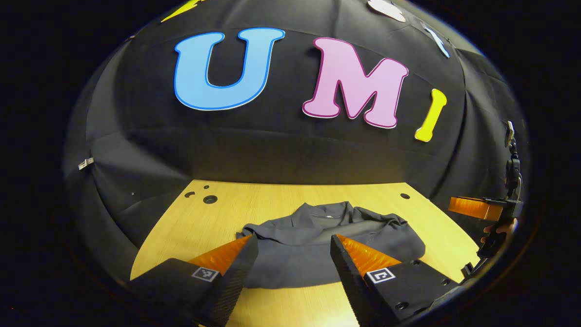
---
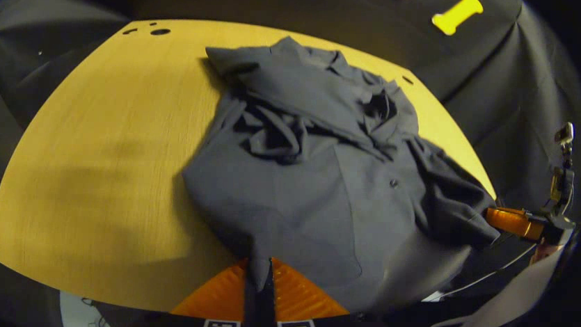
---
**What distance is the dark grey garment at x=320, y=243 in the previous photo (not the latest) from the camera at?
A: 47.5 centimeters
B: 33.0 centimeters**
B

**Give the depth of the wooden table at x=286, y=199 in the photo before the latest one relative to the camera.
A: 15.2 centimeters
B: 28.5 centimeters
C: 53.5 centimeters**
C

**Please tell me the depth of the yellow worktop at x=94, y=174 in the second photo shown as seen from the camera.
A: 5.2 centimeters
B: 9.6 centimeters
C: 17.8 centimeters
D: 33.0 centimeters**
C

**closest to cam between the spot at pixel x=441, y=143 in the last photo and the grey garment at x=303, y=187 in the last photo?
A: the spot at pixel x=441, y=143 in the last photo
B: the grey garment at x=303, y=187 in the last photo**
B

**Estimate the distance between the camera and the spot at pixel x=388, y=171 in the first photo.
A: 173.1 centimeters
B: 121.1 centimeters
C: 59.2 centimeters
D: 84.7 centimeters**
C

